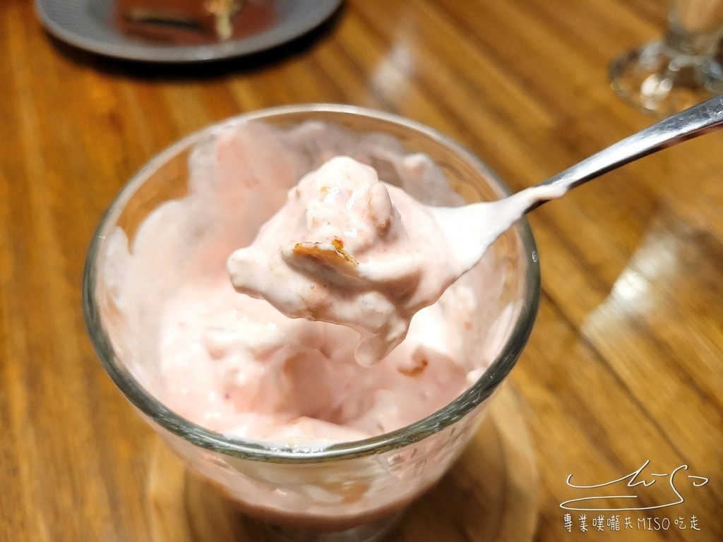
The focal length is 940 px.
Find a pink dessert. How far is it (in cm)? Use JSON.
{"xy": [282, 351], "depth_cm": 19.4}
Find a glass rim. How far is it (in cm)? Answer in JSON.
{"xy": [332, 450], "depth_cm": 15.4}
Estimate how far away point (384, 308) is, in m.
0.172
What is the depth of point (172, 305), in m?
0.206
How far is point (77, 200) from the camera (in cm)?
25.7
